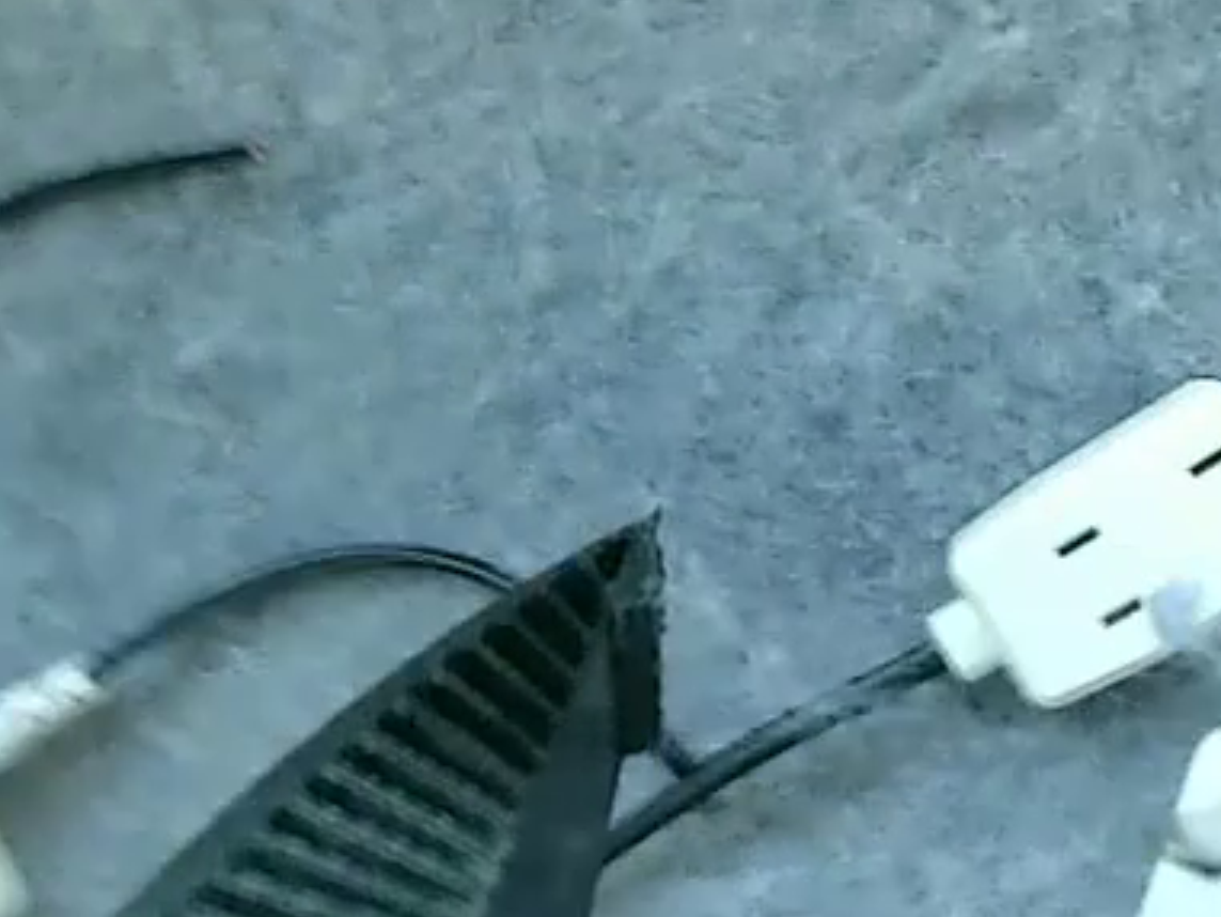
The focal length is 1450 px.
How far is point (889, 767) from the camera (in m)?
0.234
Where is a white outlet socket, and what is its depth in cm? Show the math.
Position in the image: (1132, 543)
Edges: (1052, 465), (1178, 651)
Size in pixels = √((1178 - 1052)² + (651 - 465)²) = 225 px
Real size ≈ 3.4 cm
Distance = focal length · real size / size in pixels = 1450 · 3.4 / 225 = 21.9 cm
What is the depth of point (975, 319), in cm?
22.7
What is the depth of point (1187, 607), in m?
0.223
